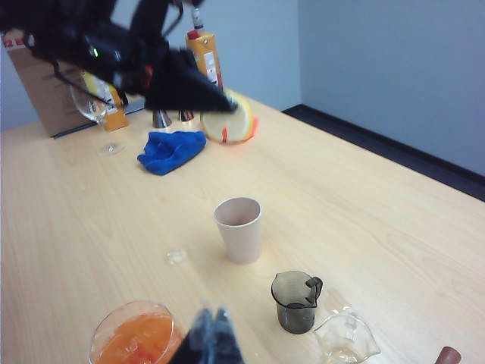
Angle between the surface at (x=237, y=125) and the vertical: 13 degrees
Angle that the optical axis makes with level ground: 34 degrees
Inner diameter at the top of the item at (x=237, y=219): 6.6 centimetres
